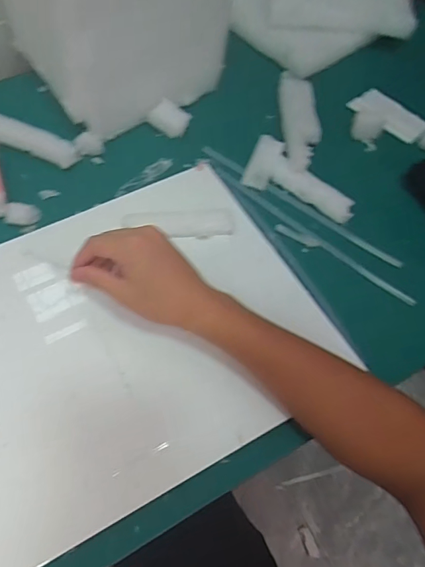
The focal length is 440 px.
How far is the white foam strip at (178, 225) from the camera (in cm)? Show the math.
Opposite edges: (122, 226), (233, 222)
True size ≈ 12.6 cm
Size in pixels = sqrt((233 - 122)^2 + (226 - 222)^2) = 111 px
Depth = focal length * true size / size in pixels = 440 * 12.6 / 111 = 49.9 cm
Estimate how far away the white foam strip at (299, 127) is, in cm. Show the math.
Opposite edges: (287, 71), (302, 171)
True size ≈ 13.0 cm
Size in pixels = sqrt((302 - 287)^2 + (171 - 71)^2) = 101 px
Depth = focal length * true size / size in pixels = 440 * 13.0 / 101 = 56.6 cm
